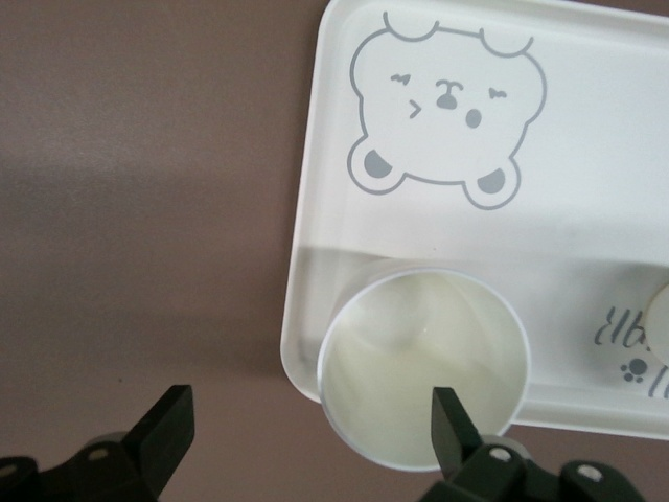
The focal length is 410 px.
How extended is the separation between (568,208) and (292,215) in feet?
0.497

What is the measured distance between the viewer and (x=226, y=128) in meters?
0.210

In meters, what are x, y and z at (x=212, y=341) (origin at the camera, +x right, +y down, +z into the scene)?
(-0.070, 0.048, 0.227)

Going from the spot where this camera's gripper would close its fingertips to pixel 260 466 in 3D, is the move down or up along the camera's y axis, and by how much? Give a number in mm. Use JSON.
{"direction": "down", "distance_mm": 64}

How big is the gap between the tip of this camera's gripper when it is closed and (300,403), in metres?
0.075

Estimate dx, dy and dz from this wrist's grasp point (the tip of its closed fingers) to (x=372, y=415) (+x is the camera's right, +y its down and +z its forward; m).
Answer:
(0.025, 0.005, 0.005)

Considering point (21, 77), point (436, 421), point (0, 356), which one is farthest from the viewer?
point (0, 356)

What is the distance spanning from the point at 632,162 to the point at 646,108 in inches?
1.12

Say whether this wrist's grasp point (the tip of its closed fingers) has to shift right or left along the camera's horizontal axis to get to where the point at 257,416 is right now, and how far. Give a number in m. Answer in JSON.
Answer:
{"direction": "left", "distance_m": 0.036}

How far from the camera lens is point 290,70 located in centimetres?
20.8

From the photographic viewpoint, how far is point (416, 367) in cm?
21.0

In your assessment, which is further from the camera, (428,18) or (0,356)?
(0,356)

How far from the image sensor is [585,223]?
22.3 cm

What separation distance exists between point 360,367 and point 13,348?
19.2 cm

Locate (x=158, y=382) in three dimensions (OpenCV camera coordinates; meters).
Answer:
(-0.102, 0.072, 0.229)

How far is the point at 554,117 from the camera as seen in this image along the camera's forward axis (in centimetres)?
21.4

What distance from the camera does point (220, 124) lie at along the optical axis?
210 millimetres

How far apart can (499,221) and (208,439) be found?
20.8cm

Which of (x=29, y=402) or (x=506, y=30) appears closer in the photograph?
(x=506, y=30)

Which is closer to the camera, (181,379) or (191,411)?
(191,411)

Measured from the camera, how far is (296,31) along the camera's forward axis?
20.5 centimetres

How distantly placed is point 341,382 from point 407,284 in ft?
0.230

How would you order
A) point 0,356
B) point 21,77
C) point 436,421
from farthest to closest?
point 0,356 → point 21,77 → point 436,421

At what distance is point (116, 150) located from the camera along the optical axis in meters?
0.210

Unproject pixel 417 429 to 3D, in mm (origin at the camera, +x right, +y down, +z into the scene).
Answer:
(33, 72, 167)

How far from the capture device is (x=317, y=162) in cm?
21.1

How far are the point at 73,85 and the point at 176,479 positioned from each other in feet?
0.740
